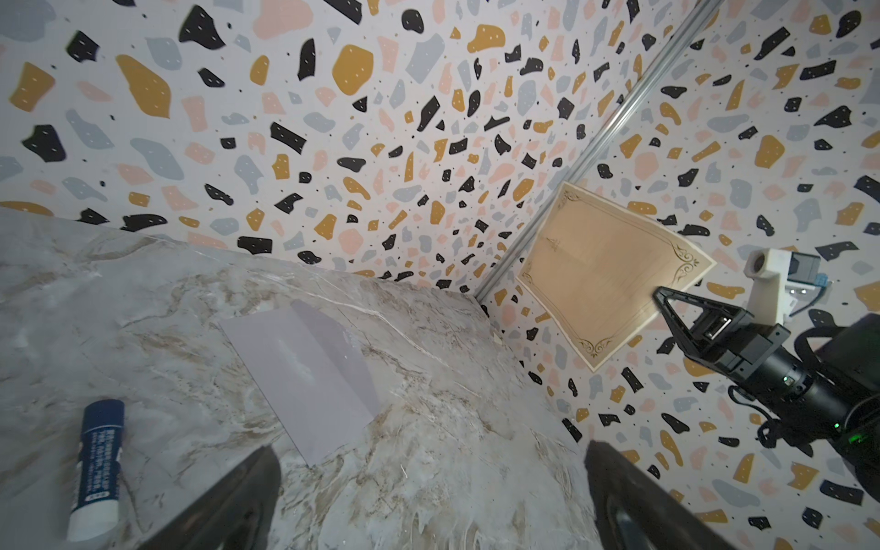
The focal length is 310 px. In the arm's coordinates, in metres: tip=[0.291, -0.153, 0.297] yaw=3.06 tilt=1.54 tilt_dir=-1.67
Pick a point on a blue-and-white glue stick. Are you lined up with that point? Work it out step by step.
Blue-and-white glue stick: at (96, 486)
Spot straight below the gripper: below the picture
Gap right in the picture ≈ -0.139 m
Gap up in the picture ≈ 0.083 m
Picture right, in the arm's axes = (cos(yaw), sin(yaw)) = (cos(3.06), sin(3.06)) = (-0.997, 0.082)
Picture up, in the arm's axes = (-sin(yaw), cos(yaw)) = (-0.082, -0.997)
Move = gap right × picture right + gap up × picture up = -0.139 × (-0.997, 0.082) + 0.083 × (-0.082, -0.997) = (0.132, -0.094) m
New position = tip + move = (0.291, -0.153) + (0.132, -0.094) = (0.423, -0.247) m
Distance to move = √(0.132² + (-0.094)²) = 0.162 m
Lined up (within 0.02 m)? 0.162 ≥ 0.02, so no
